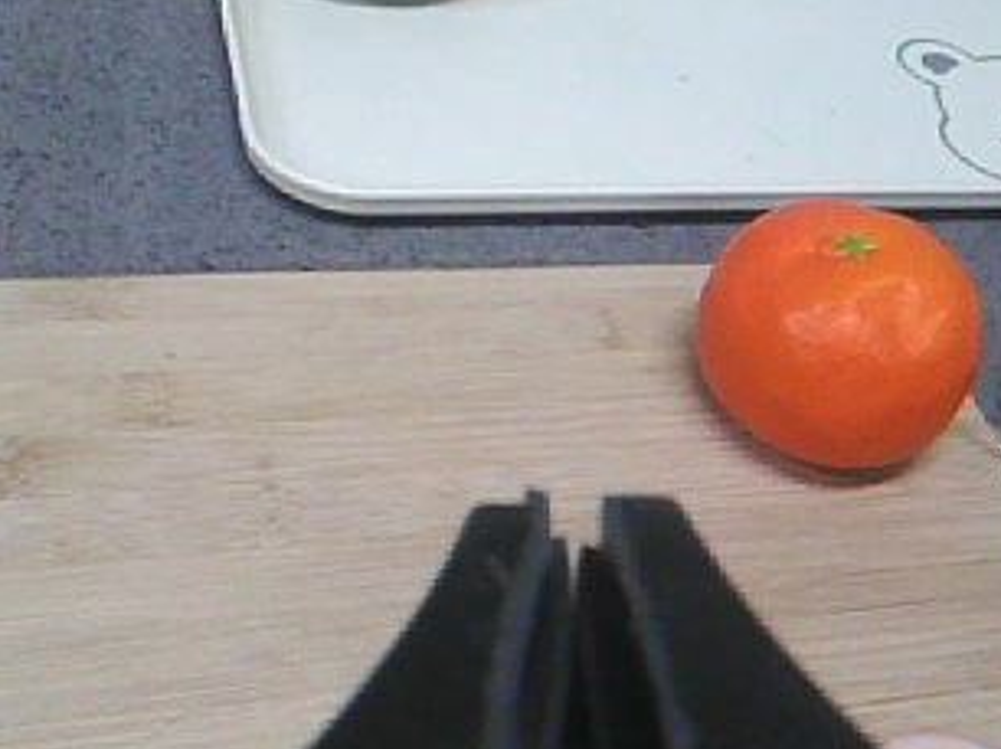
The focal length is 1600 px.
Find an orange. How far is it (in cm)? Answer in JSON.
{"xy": [842, 318], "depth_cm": 38.4}
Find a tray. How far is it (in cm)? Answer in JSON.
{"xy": [734, 17], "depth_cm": 60.9}
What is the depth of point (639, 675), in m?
0.092
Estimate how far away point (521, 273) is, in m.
0.446
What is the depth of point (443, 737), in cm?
8.2
